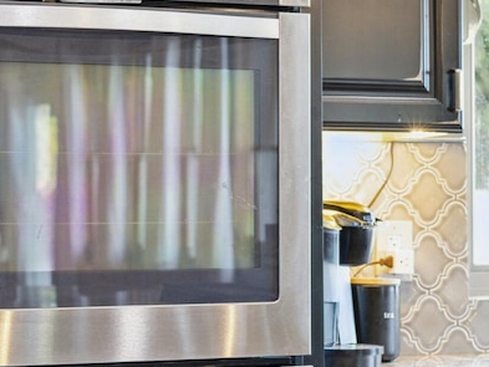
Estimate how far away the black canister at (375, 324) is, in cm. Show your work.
Endpoints: (383, 277), (384, 362)
Physical span: about 19.3 cm
Apparent span = sqrt((384 - 383)^2 + (362 - 277)^2) = 85 px
Focal length: about 1080 px
Depth = focal length * physical span / apparent span = 1080 * 19.3 / 85 = 245.2 cm
